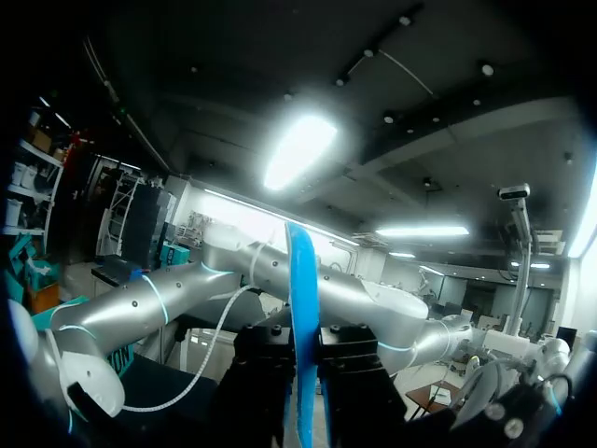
Prompt: Can you tell how far the point at (376, 147) is from the camera? Round it.
Response: around 1.8 m

Prompt: which of the point at (256, 100) and the point at (399, 271) does the camera see from farther away
Response: the point at (399, 271)

Prompt: Which is at less depth: the point at (346, 217) or the point at (419, 177)?
Response: the point at (419, 177)

Prompt: I'd like the distance from the camera to the point at (237, 198). Round it.
Response: around 3.8 m

Prompt: What distance is the point at (185, 99) from the camera at? Round it.
Response: around 1.6 m

